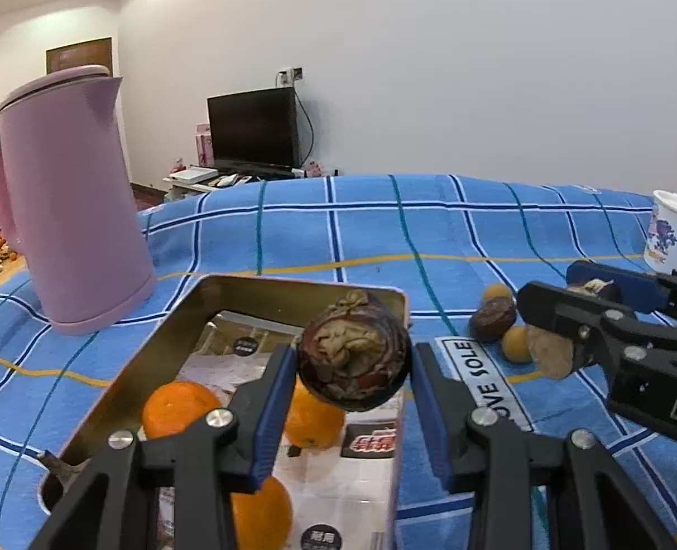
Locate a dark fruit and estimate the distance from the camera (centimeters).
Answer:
(494, 323), 22.1 centimeters

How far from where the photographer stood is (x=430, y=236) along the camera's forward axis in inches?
14.07

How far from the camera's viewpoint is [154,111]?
8.668ft

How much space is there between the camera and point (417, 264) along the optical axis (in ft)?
1.056

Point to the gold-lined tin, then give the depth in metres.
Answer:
(279, 283), 0.232 metres

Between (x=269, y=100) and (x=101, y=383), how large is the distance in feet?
5.755

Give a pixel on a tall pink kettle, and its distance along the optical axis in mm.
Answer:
(64, 215), 210 mm

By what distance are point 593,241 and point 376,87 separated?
134.2 centimetres

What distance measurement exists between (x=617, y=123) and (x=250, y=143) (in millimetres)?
1849

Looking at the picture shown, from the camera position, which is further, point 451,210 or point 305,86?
point 305,86

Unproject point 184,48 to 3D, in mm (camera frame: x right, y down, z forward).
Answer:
(-1244, -1775, 2057)

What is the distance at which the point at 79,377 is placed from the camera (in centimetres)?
19.7

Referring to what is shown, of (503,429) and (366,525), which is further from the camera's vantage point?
(366,525)

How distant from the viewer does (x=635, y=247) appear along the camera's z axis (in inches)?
13.82

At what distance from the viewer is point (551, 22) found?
2.720 feet

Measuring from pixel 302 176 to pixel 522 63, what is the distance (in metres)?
1.119

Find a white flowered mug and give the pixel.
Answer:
[672, 234]

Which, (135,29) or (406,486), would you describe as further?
(135,29)

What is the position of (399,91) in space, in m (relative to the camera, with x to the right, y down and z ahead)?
(0.265, -0.817, 1.348)

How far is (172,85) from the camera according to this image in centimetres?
231.7

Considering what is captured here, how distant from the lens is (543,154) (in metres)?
1.102
